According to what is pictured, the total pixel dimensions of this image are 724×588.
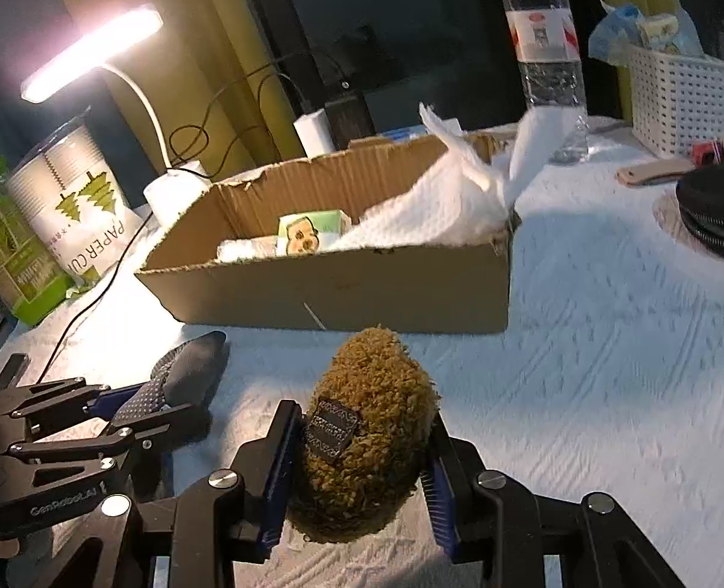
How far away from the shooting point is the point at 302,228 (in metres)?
0.235

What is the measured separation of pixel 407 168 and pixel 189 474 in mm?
252

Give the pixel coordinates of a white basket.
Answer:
(677, 98)

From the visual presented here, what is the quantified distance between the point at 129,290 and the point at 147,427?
11.26 inches

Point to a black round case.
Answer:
[723, 213]

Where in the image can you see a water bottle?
(545, 43)

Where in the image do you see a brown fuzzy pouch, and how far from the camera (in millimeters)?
[367,430], 92 millimeters

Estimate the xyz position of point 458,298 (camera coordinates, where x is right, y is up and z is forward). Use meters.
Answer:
(0.047, -0.002, 0.177)

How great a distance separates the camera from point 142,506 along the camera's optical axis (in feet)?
0.213

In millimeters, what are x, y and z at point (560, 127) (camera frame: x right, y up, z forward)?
(90, 77, 139)

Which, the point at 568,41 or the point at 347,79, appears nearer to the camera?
the point at 568,41

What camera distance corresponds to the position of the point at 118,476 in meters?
0.121

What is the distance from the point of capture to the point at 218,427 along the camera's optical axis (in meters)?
0.199

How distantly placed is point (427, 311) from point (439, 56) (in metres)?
0.719

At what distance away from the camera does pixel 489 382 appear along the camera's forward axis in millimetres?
173

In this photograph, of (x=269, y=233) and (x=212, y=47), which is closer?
(x=269, y=233)

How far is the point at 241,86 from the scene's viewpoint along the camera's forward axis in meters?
0.556

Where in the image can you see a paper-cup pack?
(72, 200)

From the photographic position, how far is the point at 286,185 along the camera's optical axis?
306mm

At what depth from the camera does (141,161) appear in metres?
0.588

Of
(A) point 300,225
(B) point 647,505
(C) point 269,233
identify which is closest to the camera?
(B) point 647,505

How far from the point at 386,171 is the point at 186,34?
19.71 inches
